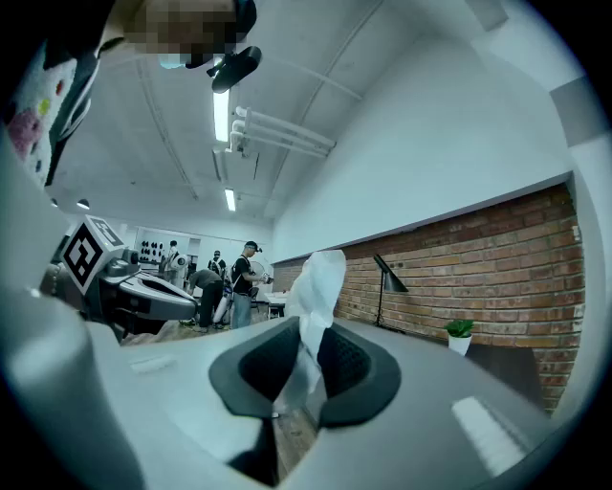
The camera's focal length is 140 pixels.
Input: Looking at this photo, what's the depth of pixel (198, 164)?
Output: Estimated at 2.72 m.
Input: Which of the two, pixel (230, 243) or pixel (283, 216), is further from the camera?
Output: Pixel (230, 243) is further.
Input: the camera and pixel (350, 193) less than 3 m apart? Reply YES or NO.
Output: YES
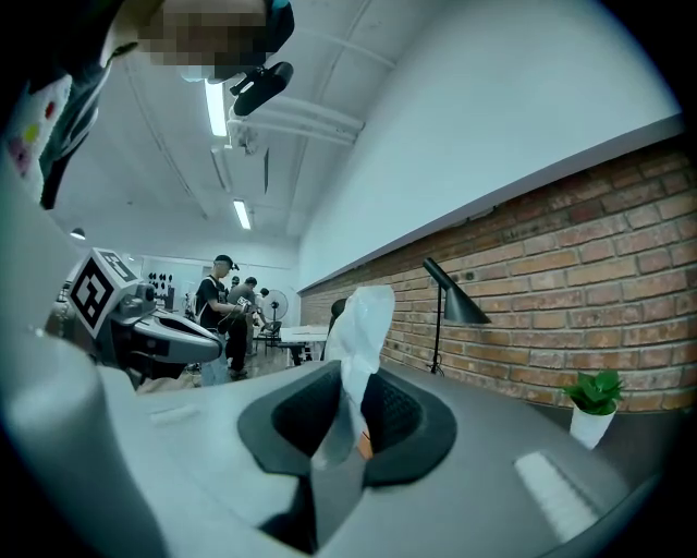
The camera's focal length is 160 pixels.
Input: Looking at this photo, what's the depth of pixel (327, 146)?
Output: Estimated at 1.90 m.
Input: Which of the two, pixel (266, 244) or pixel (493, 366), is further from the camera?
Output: Pixel (266, 244) is further.
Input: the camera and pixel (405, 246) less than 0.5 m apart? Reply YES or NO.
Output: NO
